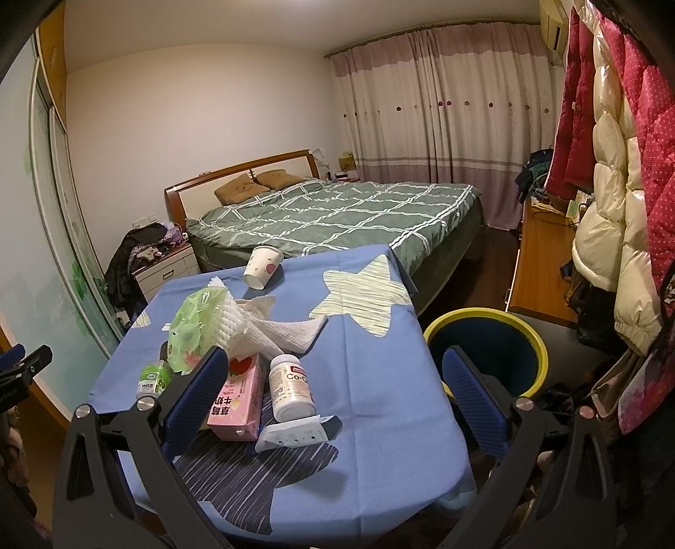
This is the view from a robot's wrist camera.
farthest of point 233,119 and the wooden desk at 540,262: point 233,119
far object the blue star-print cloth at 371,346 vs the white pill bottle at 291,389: the blue star-print cloth
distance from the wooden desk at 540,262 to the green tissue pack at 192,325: 1119 mm
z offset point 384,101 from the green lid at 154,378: 2490 mm
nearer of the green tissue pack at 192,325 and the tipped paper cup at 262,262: the green tissue pack
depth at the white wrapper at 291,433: 207 mm
